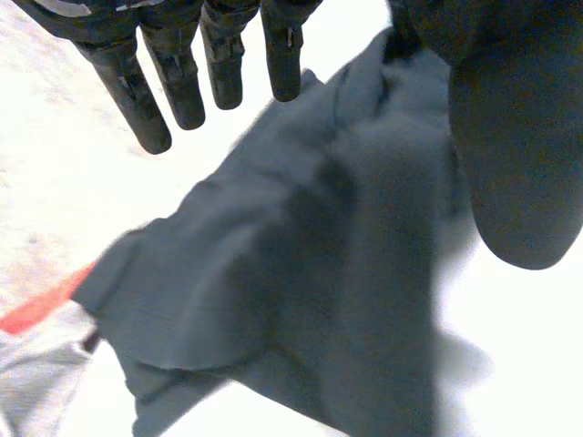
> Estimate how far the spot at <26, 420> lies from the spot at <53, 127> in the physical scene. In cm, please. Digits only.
46.8
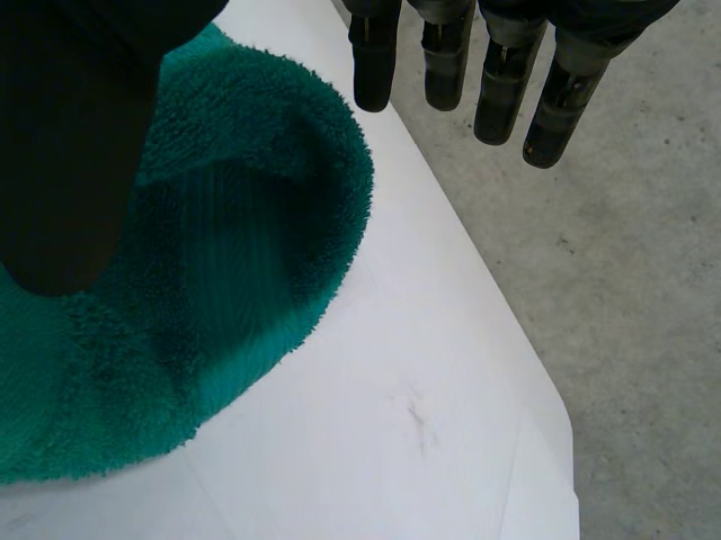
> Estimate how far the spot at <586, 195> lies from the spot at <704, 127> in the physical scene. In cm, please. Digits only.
14.0
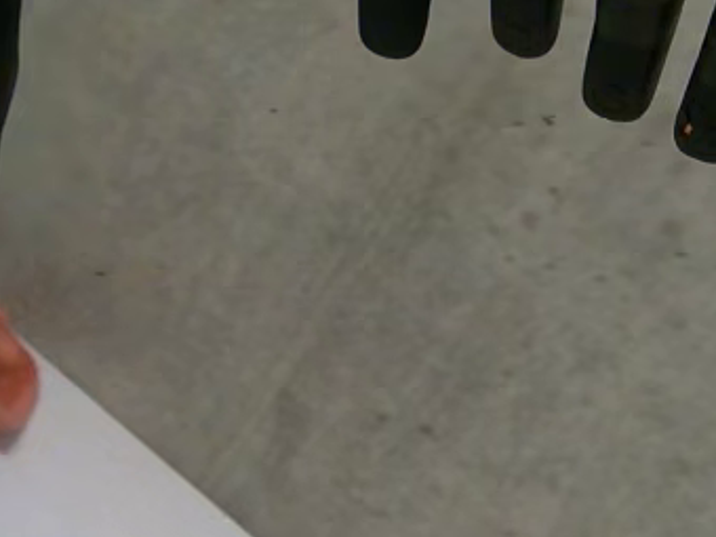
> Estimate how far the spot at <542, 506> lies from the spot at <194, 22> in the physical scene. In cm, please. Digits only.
53.1
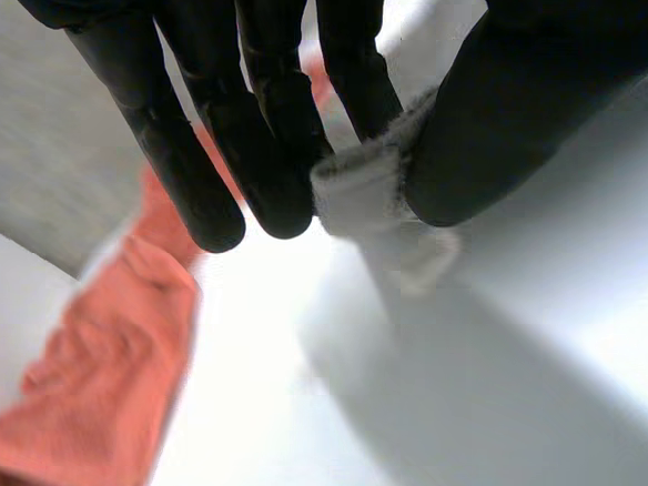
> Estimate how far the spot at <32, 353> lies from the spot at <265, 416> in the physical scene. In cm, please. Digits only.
38.6
